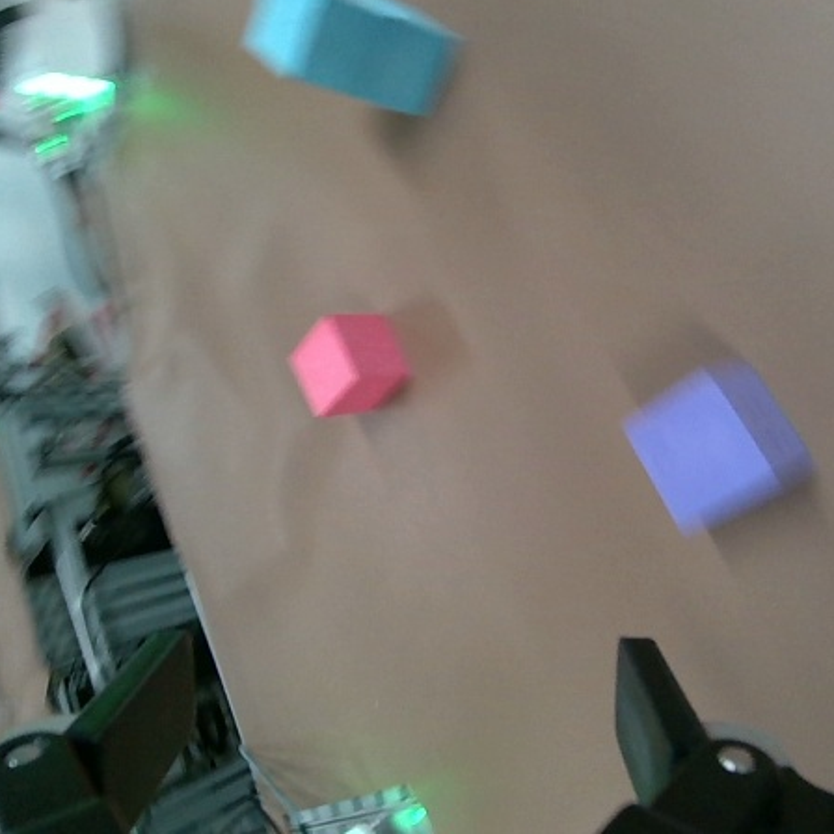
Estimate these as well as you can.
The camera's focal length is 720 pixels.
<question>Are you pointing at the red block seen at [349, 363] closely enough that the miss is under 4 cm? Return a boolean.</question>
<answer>false</answer>
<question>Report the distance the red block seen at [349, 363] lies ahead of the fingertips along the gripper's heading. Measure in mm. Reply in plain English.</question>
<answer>Along the gripper's pointing direction, the red block seen at [349, 363] lies ahead of the fingertips by 389 mm.</answer>
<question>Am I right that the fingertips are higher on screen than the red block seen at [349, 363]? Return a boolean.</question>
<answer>False.</answer>
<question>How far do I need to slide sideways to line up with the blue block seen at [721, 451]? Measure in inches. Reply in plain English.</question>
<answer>The side offset from the fingertips to the blue block seen at [721, 451] works out to 5.7 in to the right.</answer>
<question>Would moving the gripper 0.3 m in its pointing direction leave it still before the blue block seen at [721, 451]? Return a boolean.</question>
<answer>false</answer>
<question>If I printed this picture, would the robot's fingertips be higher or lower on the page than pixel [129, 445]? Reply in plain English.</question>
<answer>The robot's fingertips are lower in the picture.</answer>
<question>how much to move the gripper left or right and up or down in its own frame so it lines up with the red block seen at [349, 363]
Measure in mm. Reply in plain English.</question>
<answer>The alignment correction needed for the red block seen at [349, 363] in the tool frame is 68 mm to the left and 35 mm up.</answer>
